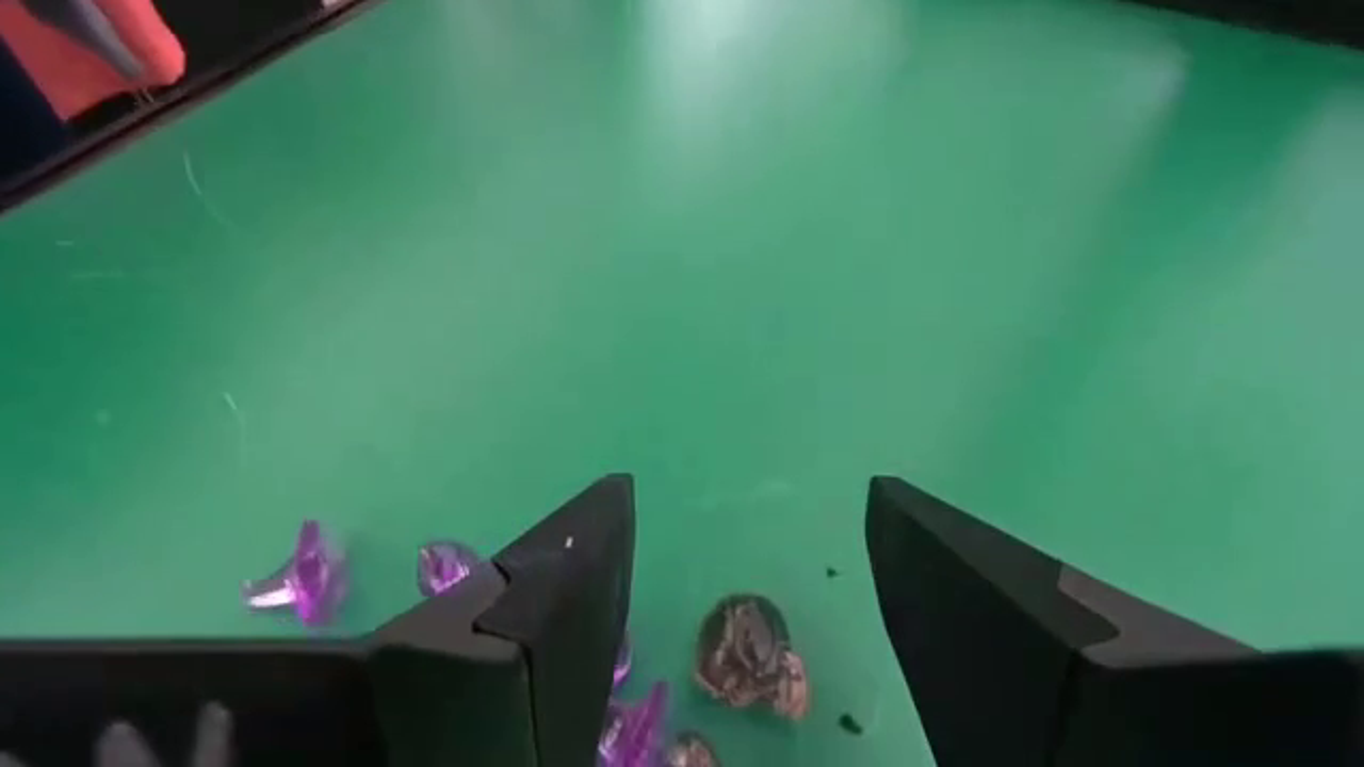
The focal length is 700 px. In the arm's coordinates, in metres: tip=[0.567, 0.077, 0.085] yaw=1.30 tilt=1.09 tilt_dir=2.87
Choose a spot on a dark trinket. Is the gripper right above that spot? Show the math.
Dark trinket: at (747, 657)
Where the gripper would land: (734, 625)
Gap right in the image ≈ 0.003 m
Gap up in the image ≈ -0.006 m
Image right, in the arm's axes = (cos(yaw), sin(yaw)) = (cos(1.30), sin(1.30)) = (0.267, 0.964)
Image up, in the arm's axes = (-sin(yaw), cos(yaw)) = (-0.964, 0.267)
Move = gap right × image right + gap up × image up = 0.003 × (0.267, 0.964) + (-0.006) × (-0.964, 0.267) = (0.007, 0.001) m
Goal = tip + move = (0.567, 0.077) + (0.007, 0.001) = (0.574, 0.078) m
Distance to move = √(0.007² + 0.001²) = 0.007 m
Lined up (within 0.02 m)? 0.007 < 0.02, so yes
